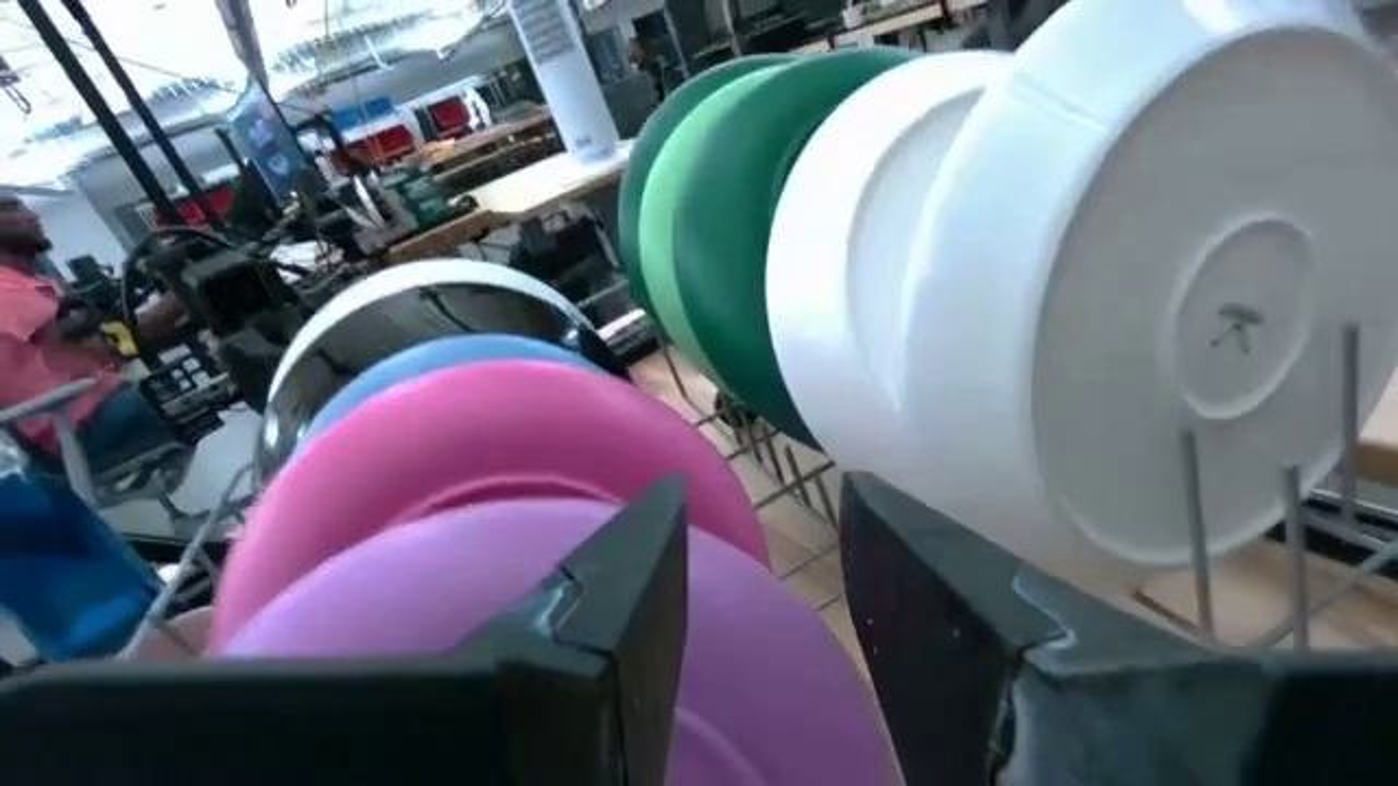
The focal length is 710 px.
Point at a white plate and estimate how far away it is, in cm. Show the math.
Location: (842, 239)
Opposite edges: (819, 440), (910, 62)
Span in pixels = √((910 − 819)² + (440 − 62)²) = 389 px
True span ≈ 15.4 cm
Distance = focal length × true span / span in pixels = 710 × 15.4 / 389 = 28.1 cm
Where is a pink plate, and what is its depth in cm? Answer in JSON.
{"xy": [507, 429], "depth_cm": 20.9}
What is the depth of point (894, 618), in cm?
8.4
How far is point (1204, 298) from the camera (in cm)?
22.0
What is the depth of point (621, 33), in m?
3.926
